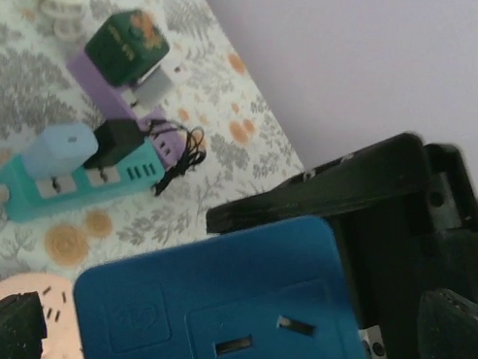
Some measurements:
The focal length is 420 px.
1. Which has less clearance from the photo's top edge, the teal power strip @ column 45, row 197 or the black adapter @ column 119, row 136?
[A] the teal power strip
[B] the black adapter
[B]
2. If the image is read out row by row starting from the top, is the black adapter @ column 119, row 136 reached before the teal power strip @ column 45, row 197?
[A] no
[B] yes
[B]
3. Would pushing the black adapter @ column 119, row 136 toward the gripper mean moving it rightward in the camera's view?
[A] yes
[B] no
[A]
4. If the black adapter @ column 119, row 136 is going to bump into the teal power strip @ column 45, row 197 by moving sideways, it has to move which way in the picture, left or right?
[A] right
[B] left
[B]
